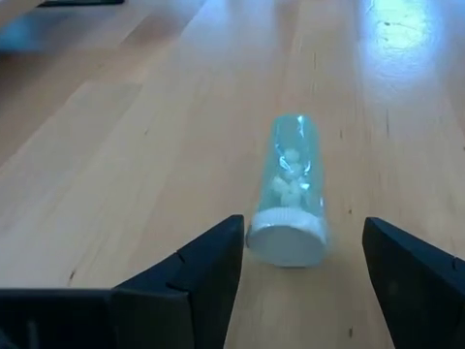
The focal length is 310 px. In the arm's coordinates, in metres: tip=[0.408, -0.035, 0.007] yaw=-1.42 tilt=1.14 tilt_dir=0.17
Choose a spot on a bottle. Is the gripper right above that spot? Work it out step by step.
Bottle: at (292, 198)
Spot straight below the gripper: (306, 232)
Gap right in the picture ≈ -0.004 m
Gap up in the picture ≈ 0.007 m
Picture right, in the arm's axes = (cos(yaw), sin(yaw)) = (cos(-1.42), sin(-1.42)) = (0.150, -0.989)
Picture up, in the arm's axes = (-sin(yaw), cos(yaw)) = (0.989, 0.150)
Move = gap right · picture right + gap up · picture up = -0.004 · (0.150, -0.989) + 0.007 · (0.989, 0.150) = (0.006, 0.005) m
New position = tip + move = (0.408, -0.035) + (0.006, 0.005) = (0.414, -0.030) m
Length of the move = √(0.006² + 0.005²) = 0.008 m
Lined up (within 0.02 m)? 0.008 < 0.02, so yes
